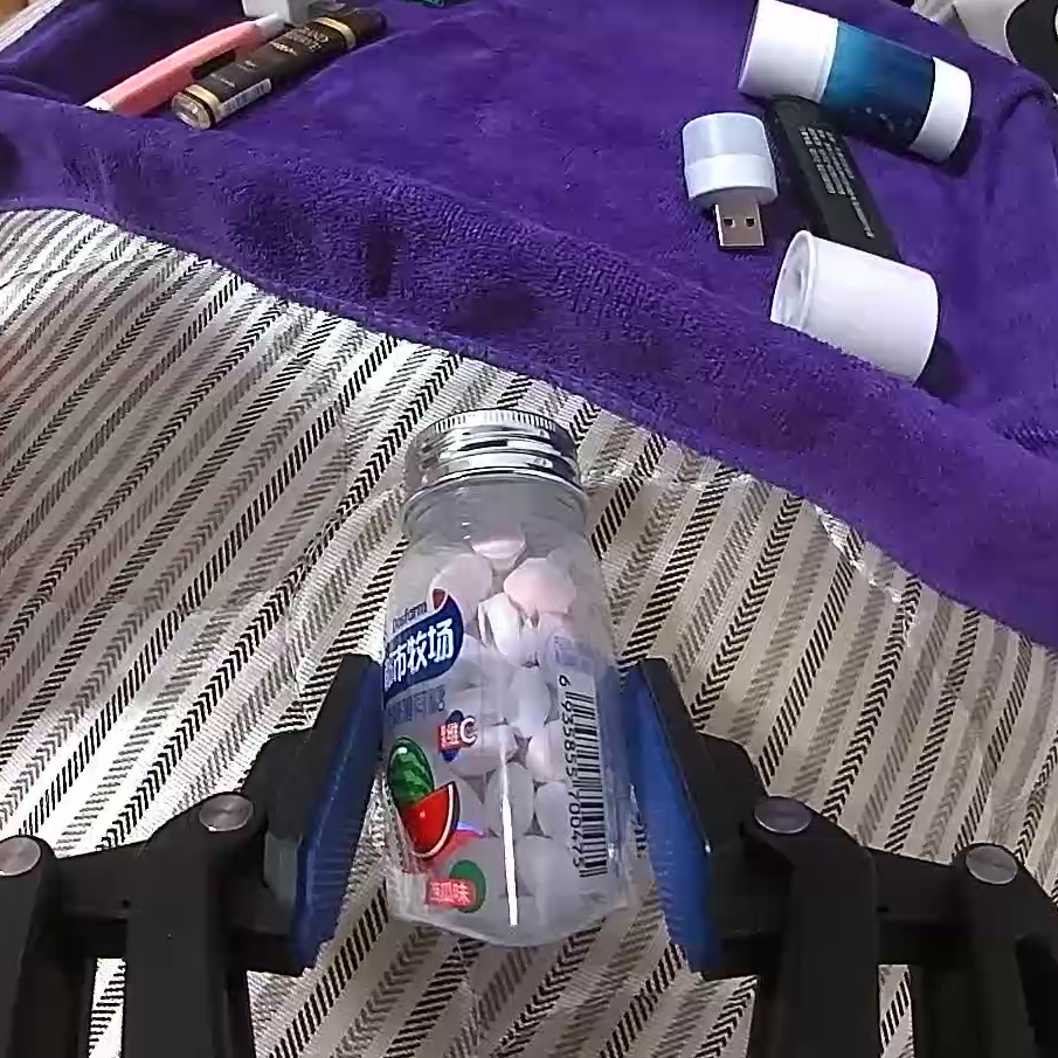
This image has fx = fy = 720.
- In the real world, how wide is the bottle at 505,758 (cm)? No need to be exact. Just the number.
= 3
